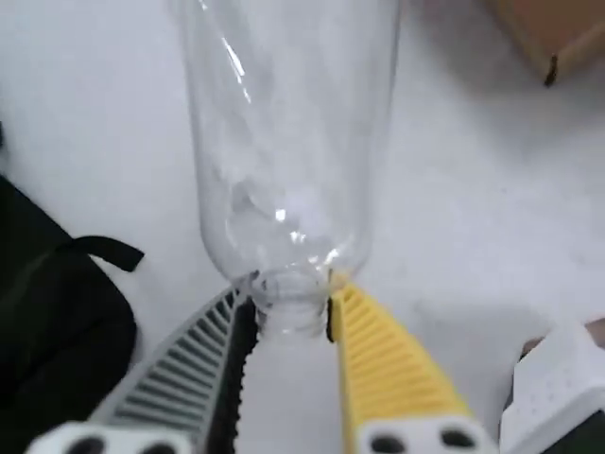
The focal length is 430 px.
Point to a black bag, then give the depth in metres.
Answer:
(46, 312), 0.333 metres

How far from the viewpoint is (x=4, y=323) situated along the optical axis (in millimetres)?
321

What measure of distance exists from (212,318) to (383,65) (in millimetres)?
194

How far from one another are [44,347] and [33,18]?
0.297 meters

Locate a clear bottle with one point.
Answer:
[284, 141]

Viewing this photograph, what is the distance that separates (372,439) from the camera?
0.250 ft

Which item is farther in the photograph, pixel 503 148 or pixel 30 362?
pixel 30 362

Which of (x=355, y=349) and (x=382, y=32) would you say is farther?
(x=382, y=32)

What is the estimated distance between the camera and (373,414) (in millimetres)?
84

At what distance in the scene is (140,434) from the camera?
0.074m

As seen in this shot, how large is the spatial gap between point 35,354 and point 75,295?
52 mm

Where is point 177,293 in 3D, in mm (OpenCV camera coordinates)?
(-101, 53, 342)

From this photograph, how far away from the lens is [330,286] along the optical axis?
5.00 inches

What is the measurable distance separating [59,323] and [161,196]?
0.416ft

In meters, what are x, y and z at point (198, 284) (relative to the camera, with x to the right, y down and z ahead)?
(-0.082, 0.044, 0.332)

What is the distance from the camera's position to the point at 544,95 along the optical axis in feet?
0.734

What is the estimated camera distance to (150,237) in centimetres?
35.0

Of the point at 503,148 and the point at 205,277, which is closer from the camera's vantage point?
the point at 503,148

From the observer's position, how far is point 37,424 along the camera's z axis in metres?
0.317
